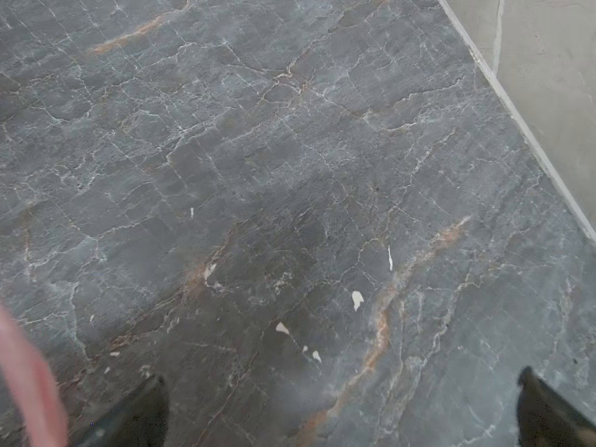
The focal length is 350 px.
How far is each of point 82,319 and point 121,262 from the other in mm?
31

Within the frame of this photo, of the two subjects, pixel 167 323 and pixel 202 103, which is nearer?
pixel 167 323

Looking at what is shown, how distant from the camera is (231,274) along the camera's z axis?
0.219 metres

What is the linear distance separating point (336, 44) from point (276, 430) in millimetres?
252

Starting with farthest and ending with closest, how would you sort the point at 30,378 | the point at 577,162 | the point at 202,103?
the point at 577,162 → the point at 202,103 → the point at 30,378

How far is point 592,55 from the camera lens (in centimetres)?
24.8

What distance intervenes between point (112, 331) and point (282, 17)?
235 millimetres

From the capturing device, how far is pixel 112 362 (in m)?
0.204

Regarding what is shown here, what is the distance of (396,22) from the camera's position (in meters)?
0.287

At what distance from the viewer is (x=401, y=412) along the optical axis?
0.666ft

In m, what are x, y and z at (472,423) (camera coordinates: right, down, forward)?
(0.102, 0.108, 0.203)

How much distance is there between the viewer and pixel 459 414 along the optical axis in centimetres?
20.4

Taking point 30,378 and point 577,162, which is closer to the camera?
point 30,378

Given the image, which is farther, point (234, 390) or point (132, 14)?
point (132, 14)

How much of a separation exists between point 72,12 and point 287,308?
9.64 inches

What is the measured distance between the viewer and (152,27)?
10.44 inches

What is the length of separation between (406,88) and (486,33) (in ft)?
0.491

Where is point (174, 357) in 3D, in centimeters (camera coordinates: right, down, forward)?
(-6.3, 6.5, 20.6)

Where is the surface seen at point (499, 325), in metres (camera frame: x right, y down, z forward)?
(0.132, 0.062, 0.219)

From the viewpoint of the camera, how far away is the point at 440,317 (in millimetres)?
219

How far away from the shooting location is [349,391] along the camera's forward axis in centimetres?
20.5

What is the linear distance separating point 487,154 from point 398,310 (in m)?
0.138

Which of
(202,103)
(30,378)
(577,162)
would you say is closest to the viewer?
(30,378)
